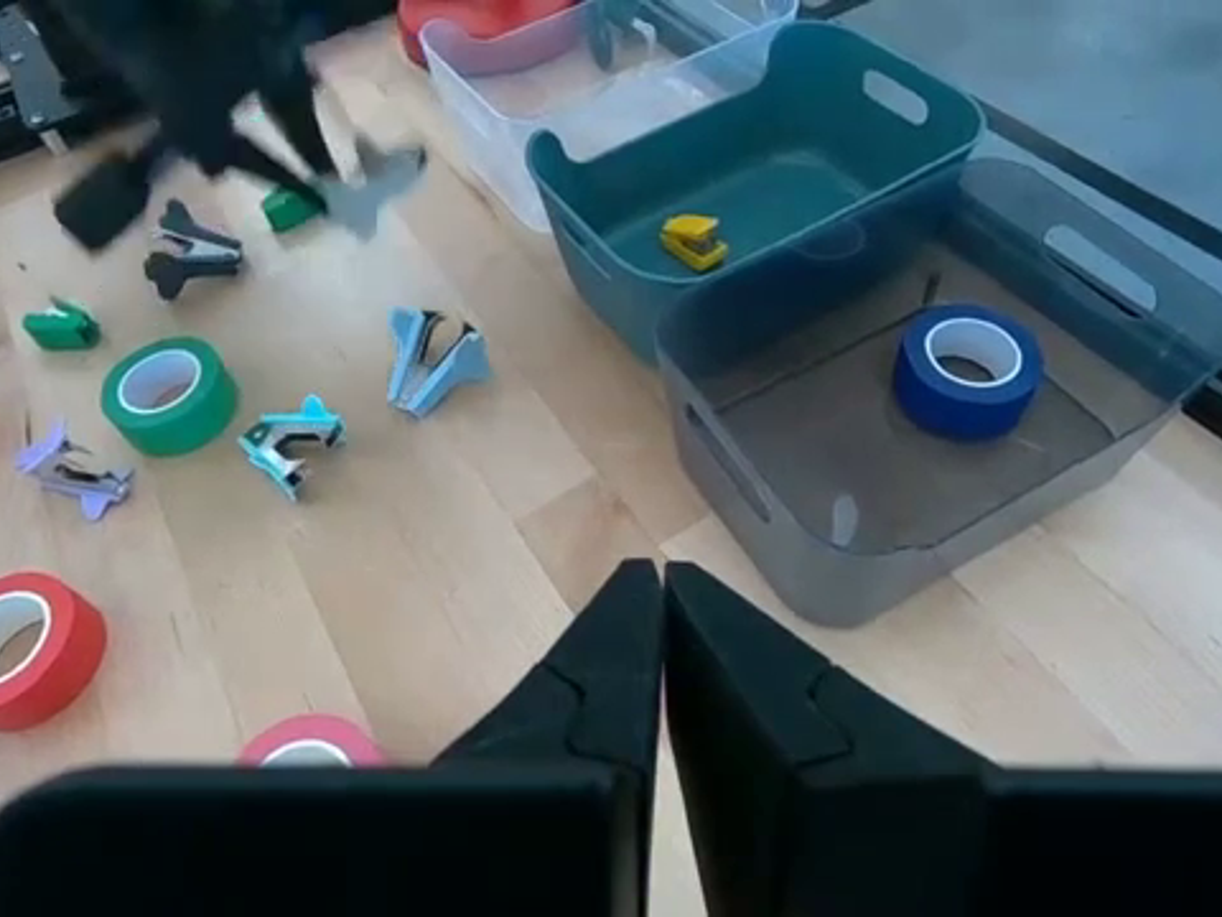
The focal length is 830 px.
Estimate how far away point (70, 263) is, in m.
0.526
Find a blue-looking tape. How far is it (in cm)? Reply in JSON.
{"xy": [961, 408], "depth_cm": 36.9}
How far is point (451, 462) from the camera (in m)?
0.406
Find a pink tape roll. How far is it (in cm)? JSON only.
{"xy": [316, 739], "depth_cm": 30.9}
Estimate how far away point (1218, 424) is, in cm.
37.2
